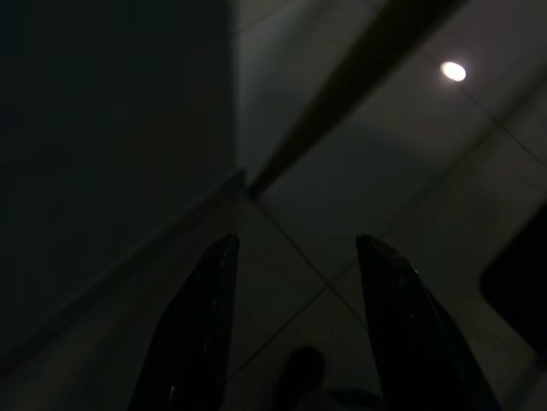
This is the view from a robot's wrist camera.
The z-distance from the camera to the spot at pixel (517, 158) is 85 centimetres.
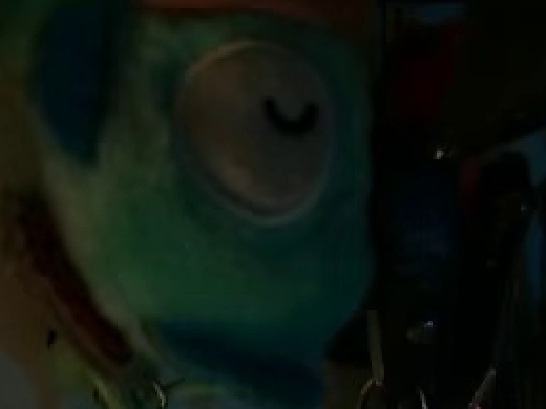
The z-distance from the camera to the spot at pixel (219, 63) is 9 centimetres.
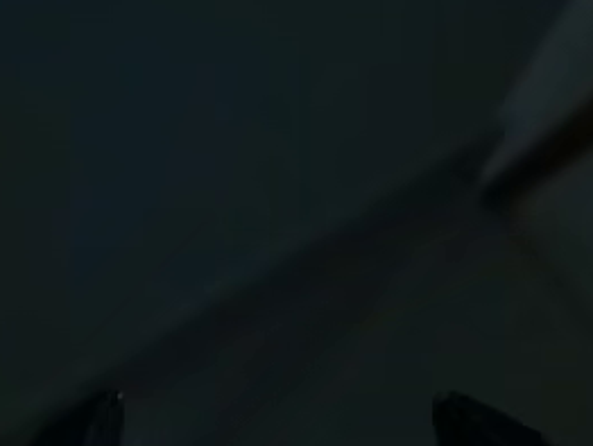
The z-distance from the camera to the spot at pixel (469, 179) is 86 centimetres.
